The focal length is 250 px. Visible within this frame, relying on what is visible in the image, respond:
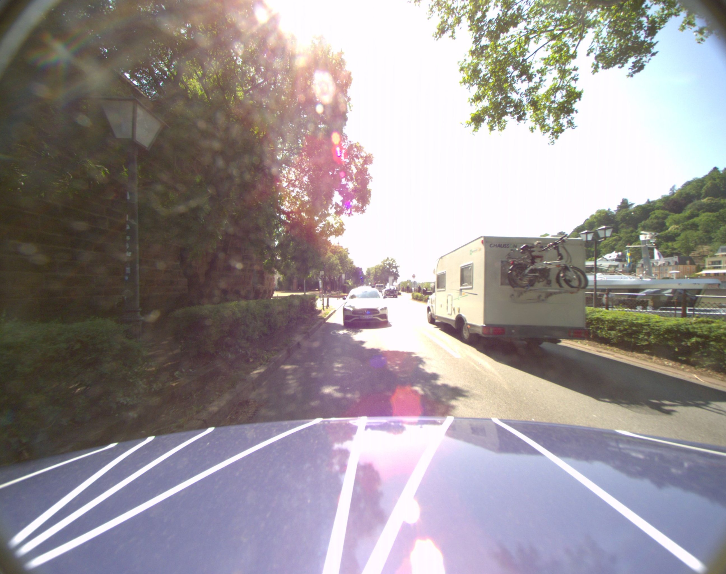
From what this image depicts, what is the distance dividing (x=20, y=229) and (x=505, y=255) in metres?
11.9

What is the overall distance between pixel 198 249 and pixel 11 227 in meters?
6.11

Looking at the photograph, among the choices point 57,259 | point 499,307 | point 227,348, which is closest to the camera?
point 227,348

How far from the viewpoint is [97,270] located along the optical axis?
8736mm

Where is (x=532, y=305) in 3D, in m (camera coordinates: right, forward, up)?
(3.05, 4.64, -0.29)

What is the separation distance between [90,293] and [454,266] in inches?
465

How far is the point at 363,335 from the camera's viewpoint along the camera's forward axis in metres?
8.63

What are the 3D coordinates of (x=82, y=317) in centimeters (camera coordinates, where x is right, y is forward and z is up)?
(-890, 806, -88)

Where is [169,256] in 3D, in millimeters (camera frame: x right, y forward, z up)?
(-9246, 12058, 1561)

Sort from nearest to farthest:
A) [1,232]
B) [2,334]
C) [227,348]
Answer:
[227,348] → [2,334] → [1,232]

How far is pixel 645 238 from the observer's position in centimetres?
2141

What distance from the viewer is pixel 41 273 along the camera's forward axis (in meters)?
7.21

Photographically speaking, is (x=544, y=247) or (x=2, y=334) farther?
(x=2, y=334)

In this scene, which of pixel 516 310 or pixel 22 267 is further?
pixel 22 267

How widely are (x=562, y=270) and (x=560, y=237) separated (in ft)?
3.40

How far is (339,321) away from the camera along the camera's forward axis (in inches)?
480

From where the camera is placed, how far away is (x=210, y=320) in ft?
13.7

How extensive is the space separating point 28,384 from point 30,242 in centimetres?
879

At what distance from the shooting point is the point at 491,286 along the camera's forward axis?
5.04 m

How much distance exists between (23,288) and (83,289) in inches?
56.4

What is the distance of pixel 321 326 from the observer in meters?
10.3

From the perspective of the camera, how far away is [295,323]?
30.0 feet
